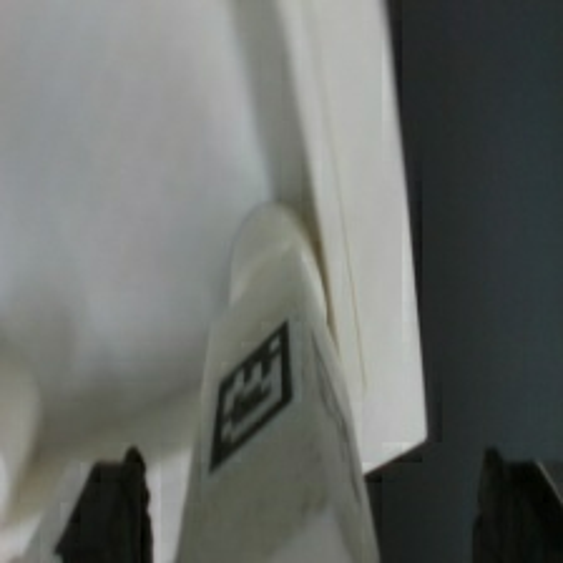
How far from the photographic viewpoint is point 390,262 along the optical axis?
0.435ft

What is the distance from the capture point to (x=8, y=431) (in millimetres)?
146

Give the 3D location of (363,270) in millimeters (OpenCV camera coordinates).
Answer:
(26, -1, 133)

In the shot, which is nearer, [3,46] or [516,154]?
[3,46]

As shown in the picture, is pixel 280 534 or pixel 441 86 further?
pixel 441 86

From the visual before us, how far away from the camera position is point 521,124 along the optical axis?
156 mm

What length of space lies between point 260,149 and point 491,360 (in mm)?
117

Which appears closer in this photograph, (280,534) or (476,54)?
(280,534)

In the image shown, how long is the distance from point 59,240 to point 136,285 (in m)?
0.029

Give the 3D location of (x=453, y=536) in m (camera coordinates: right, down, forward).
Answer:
(0.085, 0.074, 0.201)

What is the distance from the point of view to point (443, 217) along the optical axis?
0.162 m

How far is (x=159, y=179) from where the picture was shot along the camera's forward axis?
0.148m

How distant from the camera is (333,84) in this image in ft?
0.387

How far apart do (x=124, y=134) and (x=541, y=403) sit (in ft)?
0.634

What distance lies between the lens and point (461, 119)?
6.04 inches

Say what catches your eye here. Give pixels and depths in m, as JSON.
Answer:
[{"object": "leg", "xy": [265, 403], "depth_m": 0.084}]

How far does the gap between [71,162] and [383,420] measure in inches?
4.94

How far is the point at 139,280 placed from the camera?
15.6 cm
